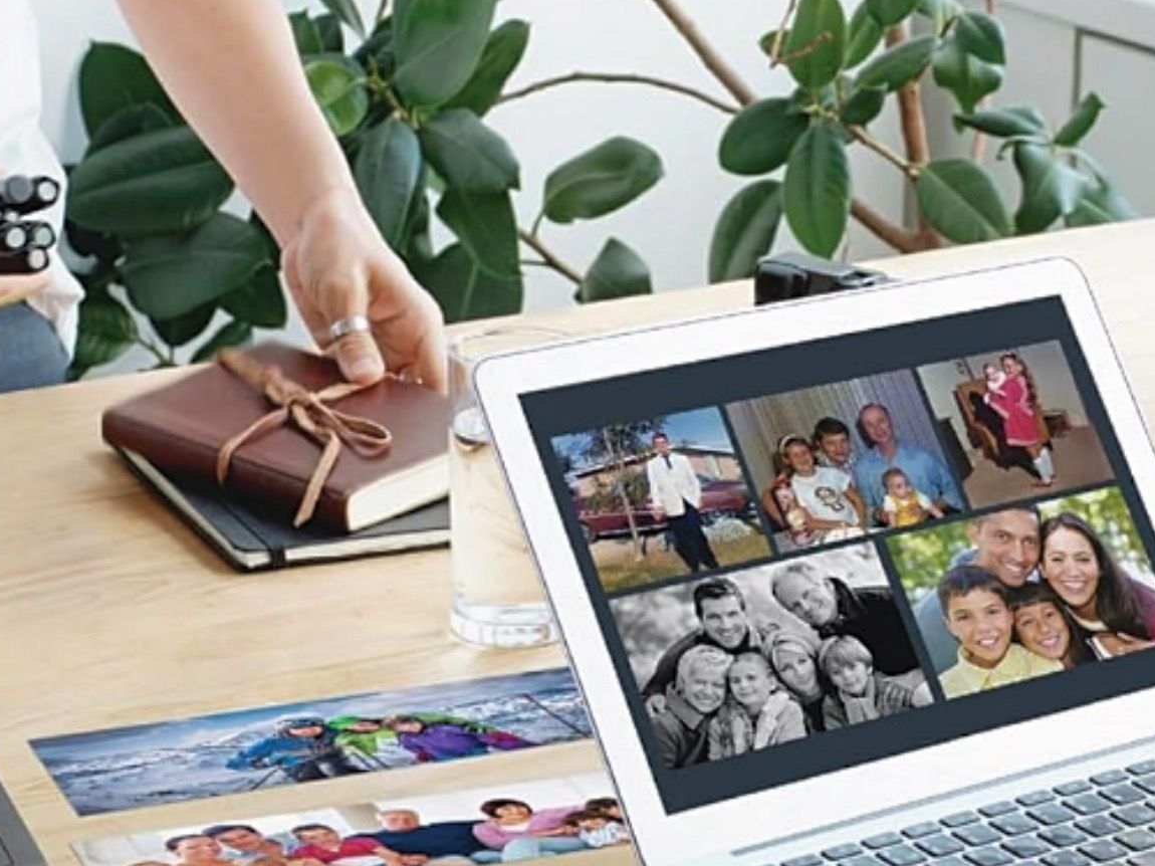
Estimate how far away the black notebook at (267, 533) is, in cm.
295.9
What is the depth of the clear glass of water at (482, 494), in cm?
281.2
